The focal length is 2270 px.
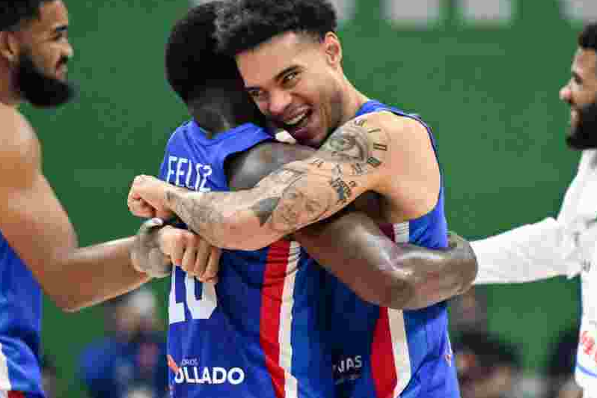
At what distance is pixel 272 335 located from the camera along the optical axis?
21.8 feet

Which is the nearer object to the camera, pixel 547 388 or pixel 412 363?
pixel 412 363

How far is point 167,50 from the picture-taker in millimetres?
7051

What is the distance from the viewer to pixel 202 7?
280 inches

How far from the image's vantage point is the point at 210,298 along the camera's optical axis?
6795mm

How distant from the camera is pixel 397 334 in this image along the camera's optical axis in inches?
269

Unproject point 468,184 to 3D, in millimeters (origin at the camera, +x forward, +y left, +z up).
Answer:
(20947, -1568, 134)

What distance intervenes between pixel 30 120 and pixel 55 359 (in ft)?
7.65

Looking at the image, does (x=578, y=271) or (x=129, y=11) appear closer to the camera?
(x=578, y=271)

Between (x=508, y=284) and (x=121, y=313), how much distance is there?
3.55m

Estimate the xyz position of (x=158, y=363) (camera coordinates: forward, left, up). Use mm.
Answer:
(18619, 1142, -1350)

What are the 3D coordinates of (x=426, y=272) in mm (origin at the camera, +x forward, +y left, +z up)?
(6578, -371, -213)

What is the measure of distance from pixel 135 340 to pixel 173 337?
39.0 ft

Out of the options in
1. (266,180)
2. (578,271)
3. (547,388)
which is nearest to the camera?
(266,180)

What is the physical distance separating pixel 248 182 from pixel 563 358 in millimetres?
12996

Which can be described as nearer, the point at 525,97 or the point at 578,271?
the point at 578,271

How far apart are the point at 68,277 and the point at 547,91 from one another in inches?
544

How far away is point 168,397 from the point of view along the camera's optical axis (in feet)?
59.5

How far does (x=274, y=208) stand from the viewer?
6.26m

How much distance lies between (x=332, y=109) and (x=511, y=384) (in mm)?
11935

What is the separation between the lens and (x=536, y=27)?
21095mm

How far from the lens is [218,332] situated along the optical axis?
22.1ft

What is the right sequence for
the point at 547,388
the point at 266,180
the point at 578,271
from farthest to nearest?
the point at 547,388 → the point at 578,271 → the point at 266,180
